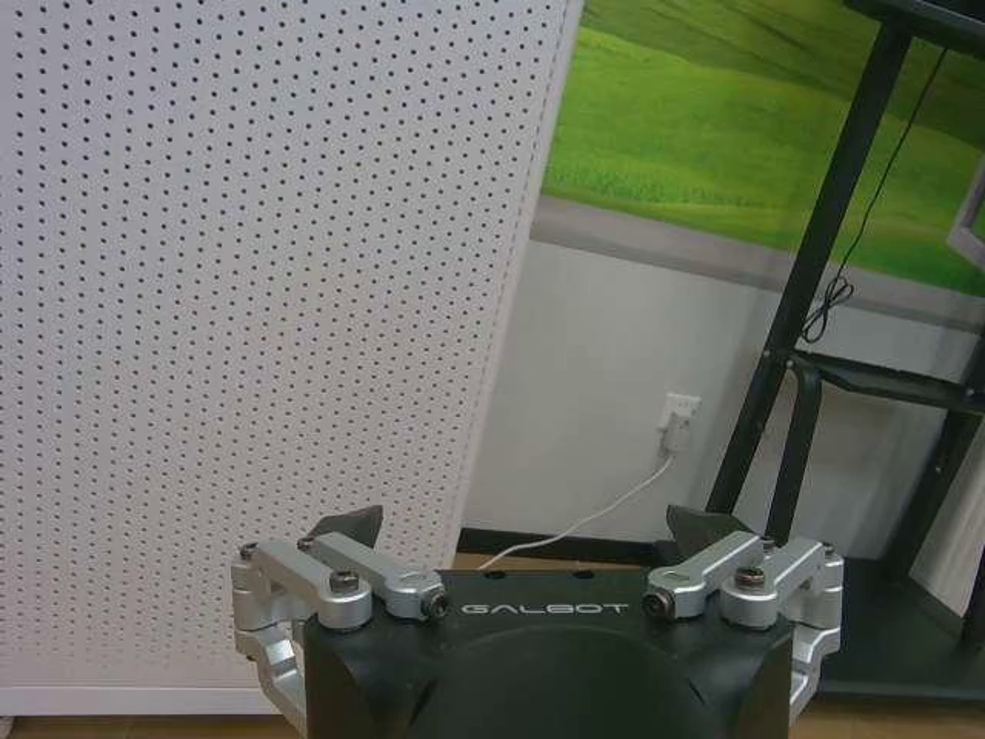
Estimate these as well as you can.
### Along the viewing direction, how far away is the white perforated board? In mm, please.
601

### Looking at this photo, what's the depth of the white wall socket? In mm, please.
1320

